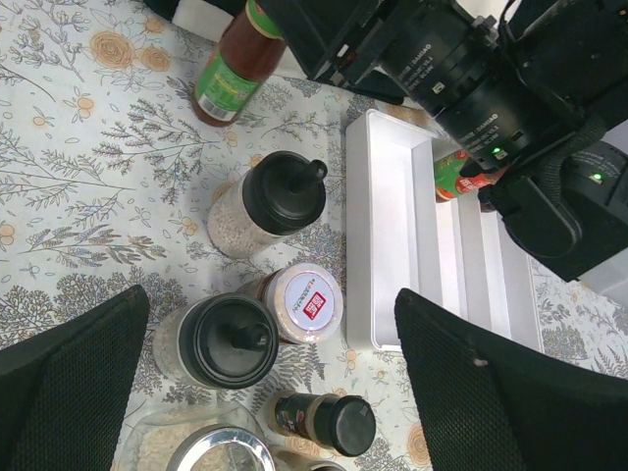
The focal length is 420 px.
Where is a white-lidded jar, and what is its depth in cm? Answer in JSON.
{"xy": [298, 291], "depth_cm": 31.4}
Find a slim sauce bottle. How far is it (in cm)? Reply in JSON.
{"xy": [243, 61], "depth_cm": 34.2}
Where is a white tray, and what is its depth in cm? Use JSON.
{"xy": [431, 247], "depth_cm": 49.9}
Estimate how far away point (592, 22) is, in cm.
19.8
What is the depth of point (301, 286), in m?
0.317
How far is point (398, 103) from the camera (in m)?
0.562
